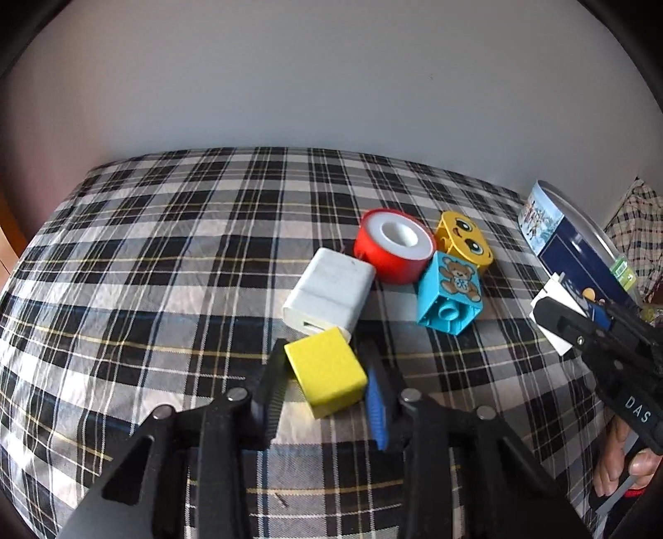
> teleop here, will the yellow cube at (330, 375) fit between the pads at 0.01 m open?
Nope.
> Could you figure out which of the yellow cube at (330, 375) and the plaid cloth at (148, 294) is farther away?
plaid cloth
